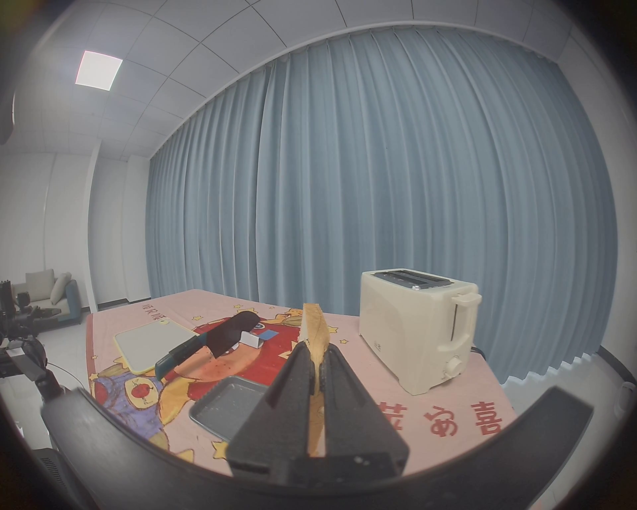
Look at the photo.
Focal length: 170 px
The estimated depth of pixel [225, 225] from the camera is 138.0 centimeters.
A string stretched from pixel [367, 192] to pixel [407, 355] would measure 87.4 centimeters.
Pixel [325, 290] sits 107.0 centimeters from the camera.
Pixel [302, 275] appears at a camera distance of 114.9 centimeters.
